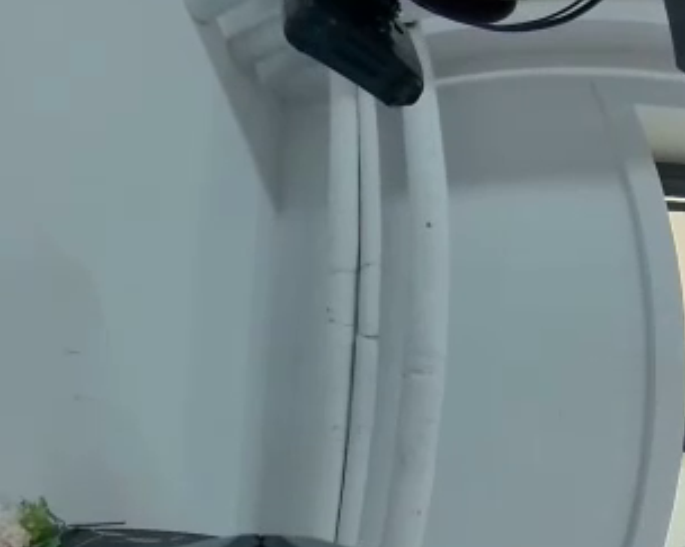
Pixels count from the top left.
depth from camera for the surface at [485, 523]
Measure in inches.
26.7
quick check: the surface at [553, 469] or the surface at [89, 487] closer to cam?
surface at [89, 487]
Find the distance between the surface at [242, 275] and the camera. Measure in inches.
35.4
